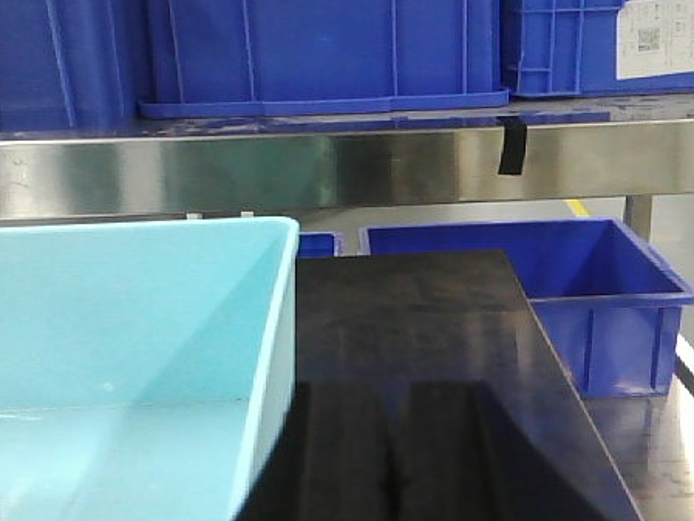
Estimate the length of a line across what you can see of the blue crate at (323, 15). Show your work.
Actual size: about 32.7 cm
Edges: (150, 20), (496, 12)
Size in pixels = sqrt((496 - 150)^2 + (20 - 12)^2) = 346 px
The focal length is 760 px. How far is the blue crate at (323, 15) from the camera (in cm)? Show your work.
Depth = focal length * actual size / size in pixels = 760 * 32.7 / 346 = 71.8 cm
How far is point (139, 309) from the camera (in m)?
0.40
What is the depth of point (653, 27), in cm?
77.1
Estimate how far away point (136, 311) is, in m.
0.40
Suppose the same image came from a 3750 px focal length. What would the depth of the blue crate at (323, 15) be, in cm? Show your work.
Depth = focal length * actual size / size in pixels = 3750 * 32.7 / 346 = 354.4 cm
